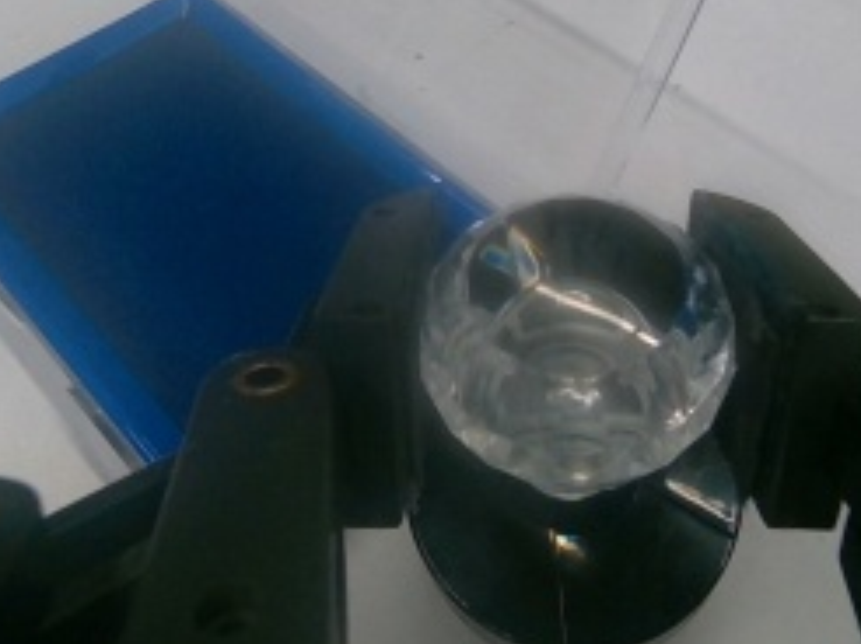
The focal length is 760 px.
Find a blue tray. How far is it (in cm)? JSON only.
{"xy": [152, 176], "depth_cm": 17.2}
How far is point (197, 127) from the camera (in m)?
0.180
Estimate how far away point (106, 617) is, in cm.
6.1
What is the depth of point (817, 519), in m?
0.080
